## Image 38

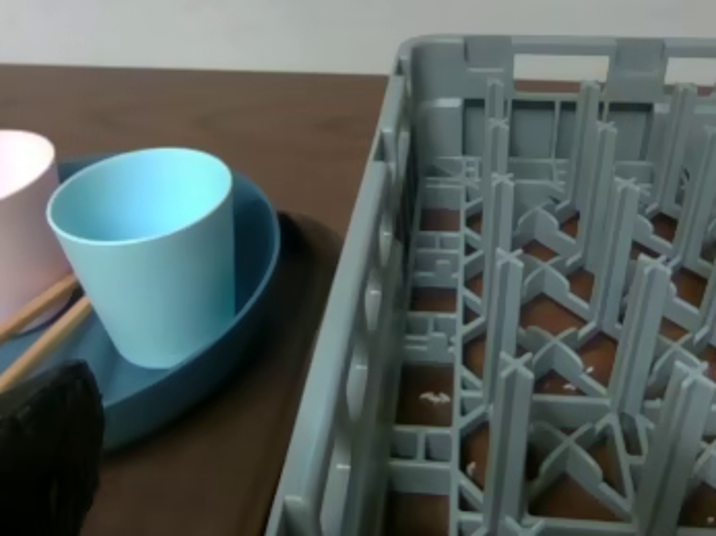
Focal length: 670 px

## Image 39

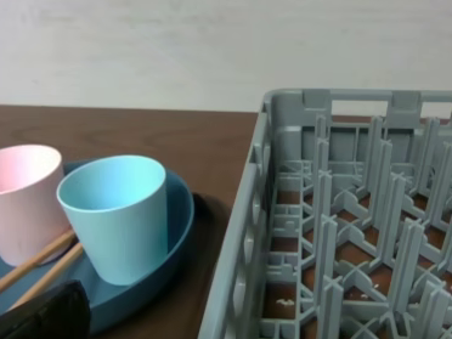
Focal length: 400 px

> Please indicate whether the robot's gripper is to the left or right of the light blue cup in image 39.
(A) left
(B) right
B
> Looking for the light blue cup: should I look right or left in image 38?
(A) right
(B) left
B
